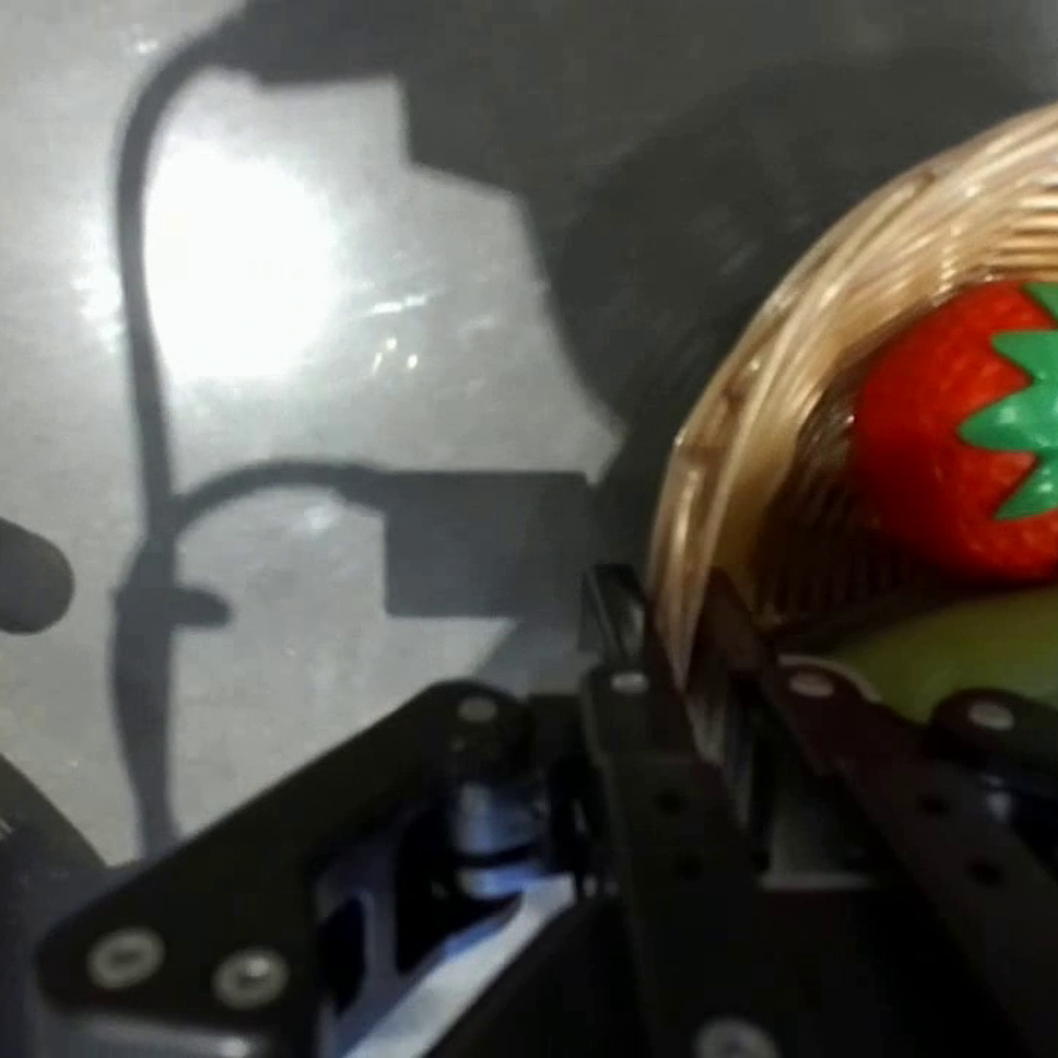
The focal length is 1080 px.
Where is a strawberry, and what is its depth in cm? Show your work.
Pixel: (1020, 409)
Edges: (1014, 581), (1023, 284)
Size in pixels = √((1023 − 1014)² + (581 − 284)²) = 297 px
True size ≈ 4.7 cm
Depth = focal length × true size ÷ size in pixels = 1080 × 4.7 ÷ 297 = 17.1 cm
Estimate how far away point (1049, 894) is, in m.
0.087
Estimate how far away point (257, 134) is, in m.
0.185
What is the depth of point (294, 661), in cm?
21.6
